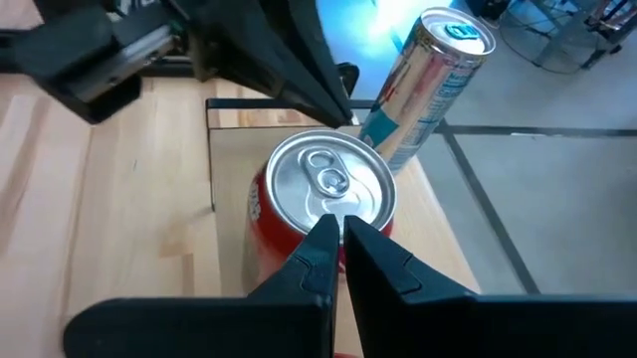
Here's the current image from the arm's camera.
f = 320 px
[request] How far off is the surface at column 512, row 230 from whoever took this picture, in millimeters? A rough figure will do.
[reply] About 1613 mm.
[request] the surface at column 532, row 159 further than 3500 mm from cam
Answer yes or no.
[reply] No.
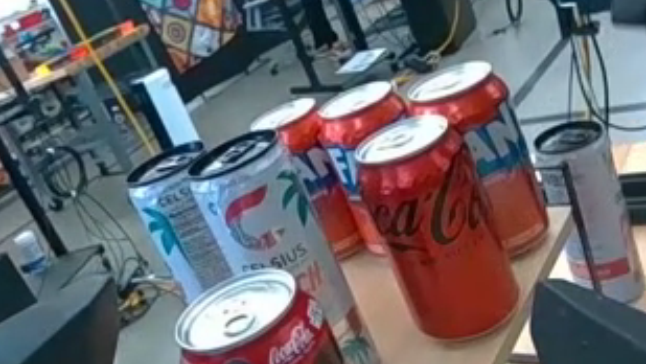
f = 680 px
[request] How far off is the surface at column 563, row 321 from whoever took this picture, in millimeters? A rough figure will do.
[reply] About 100 mm.
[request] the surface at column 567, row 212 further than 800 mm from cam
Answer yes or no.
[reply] No.
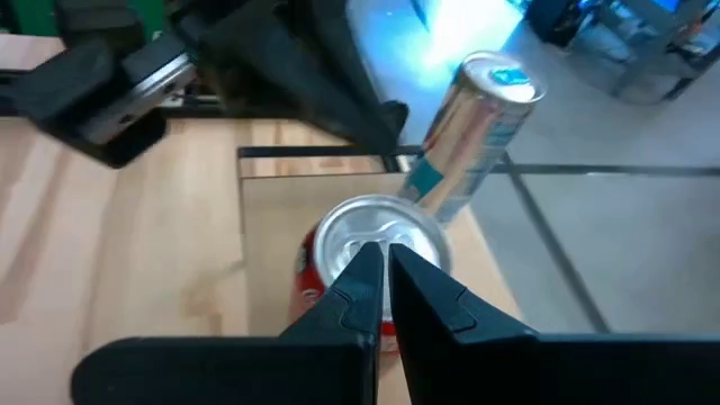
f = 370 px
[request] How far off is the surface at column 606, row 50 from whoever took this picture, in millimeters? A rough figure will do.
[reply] About 2839 mm.
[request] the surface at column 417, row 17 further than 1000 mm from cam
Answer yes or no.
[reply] Yes.
